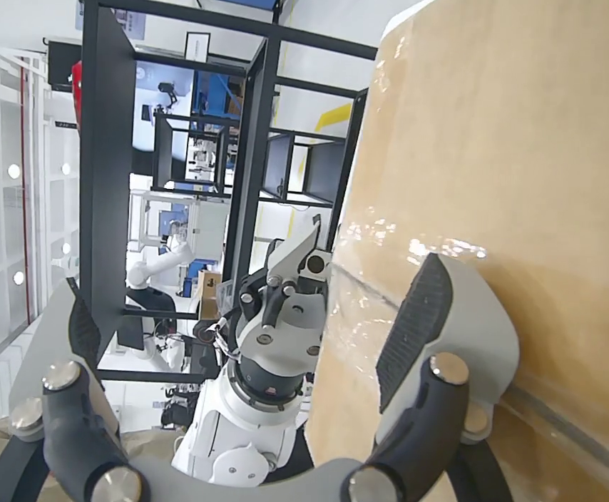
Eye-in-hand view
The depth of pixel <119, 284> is 0.896 meters.
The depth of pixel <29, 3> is 2.786 meters.
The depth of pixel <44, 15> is 2.848 meters.
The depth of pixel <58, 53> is 2.983 meters.
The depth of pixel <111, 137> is 0.722 meters.
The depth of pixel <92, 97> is 0.601 meters.
